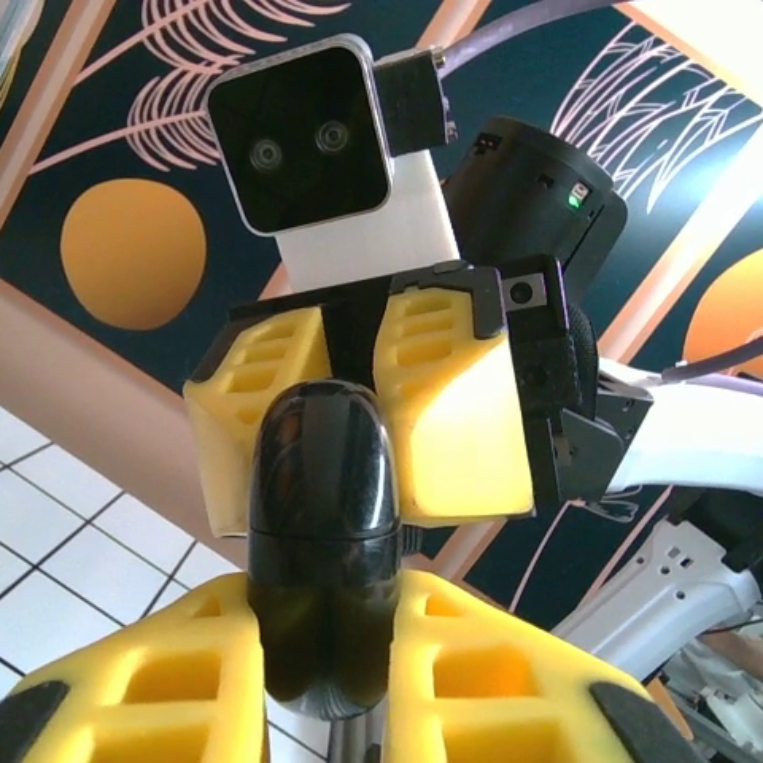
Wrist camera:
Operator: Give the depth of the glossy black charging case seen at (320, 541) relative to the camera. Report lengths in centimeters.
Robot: 7.7 cm
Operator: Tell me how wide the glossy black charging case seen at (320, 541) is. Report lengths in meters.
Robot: 0.020 m
